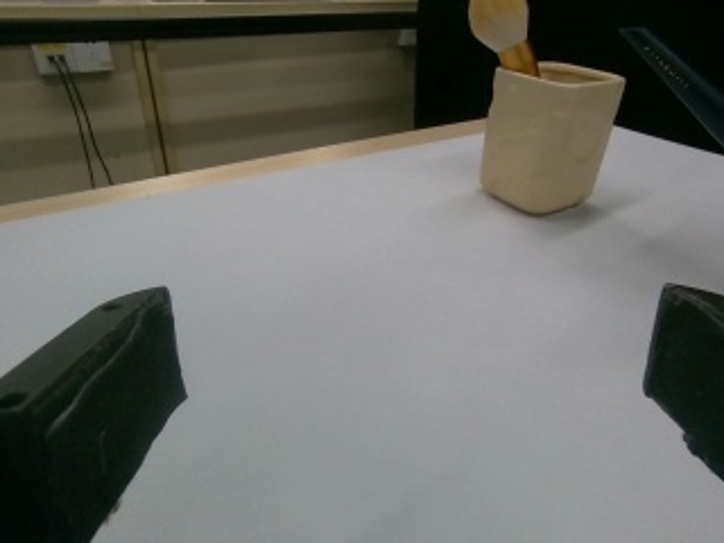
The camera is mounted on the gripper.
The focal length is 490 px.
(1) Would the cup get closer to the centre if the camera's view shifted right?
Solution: Yes.
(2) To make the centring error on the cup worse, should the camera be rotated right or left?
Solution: Left.
